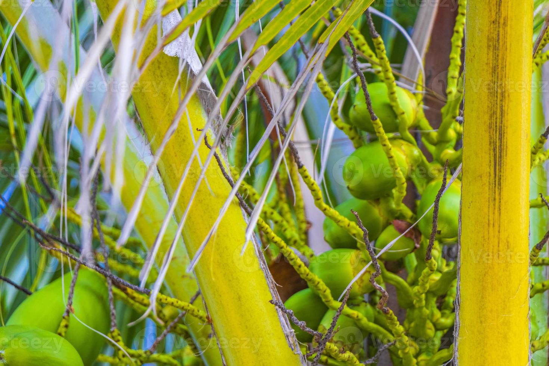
The true length of the green unripe coconut near <378, 168>, not its pixel size, is 12.0 centimeters.
The distance from the camera to the green unripe coconut near <378, 168> comes out to 117.6 centimeters.
The green unripe coconut near <378, 168> is approximately 8.4 centimeters in width.
